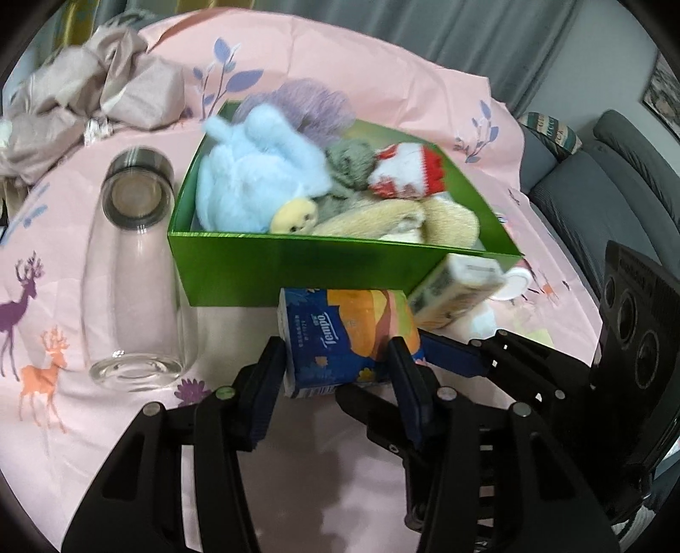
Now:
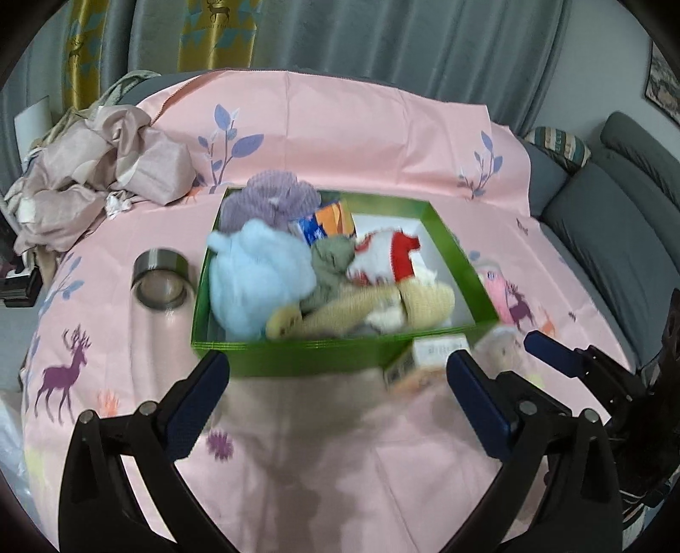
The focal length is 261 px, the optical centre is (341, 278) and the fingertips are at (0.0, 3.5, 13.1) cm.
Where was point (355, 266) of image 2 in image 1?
[379, 172]
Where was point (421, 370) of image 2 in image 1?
[460, 289]
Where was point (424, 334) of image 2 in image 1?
[457, 251]
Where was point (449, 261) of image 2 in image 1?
[462, 198]
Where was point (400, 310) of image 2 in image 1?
[420, 233]
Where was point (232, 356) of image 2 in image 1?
[224, 256]
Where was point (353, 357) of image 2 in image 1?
[376, 273]
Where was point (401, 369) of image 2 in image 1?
[430, 292]
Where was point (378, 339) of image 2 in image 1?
[410, 247]
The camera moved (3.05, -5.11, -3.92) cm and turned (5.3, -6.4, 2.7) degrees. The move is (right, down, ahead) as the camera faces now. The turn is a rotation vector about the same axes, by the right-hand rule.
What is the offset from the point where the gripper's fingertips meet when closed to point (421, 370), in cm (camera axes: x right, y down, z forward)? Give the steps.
Same point in image 1: (460, 289)
Lens distortion: small
Corrected for the turn = (460, 289) rotated by (-5.3, 6.4, -2.7) degrees = (499, 308)
Disparity in x = 499 - 421 = 78 px
Pixels from centre = 499 - 341 = 158 px
Depth = (focal length × move right - pixels from centre × move ahead) / disparity = (261 × 3.05 - 158 × (-3.92)) / 78 = (796.05 - (-619.36)) / 78 = 1415.41 / 78 = 18.1 cm
Right of the camera ≈ 6.1 cm
Down from the camera ≈ 7.0 cm
Offset = (right, down, depth) - fingertips = (6.1, 7.0, 18.1) - (0.0, 3.5, 13.1) = (6.1, 3.5, 5.0) cm
Between the fingers? no
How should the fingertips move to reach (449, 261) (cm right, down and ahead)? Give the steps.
Same point in image 1: (462, 198)
Lens distortion: too large to triangulate
Depth ≈ 30.0 cm
Right of the camera ≈ 13.3 cm
Down from the camera ≈ -2.0 cm
Offset = (right, down, depth) - fingertips = (13.3, -2.0, 30.0) - (0.0, 3.5, 13.1) = (13.3, -5.5, 16.9) cm
Between the fingers? no
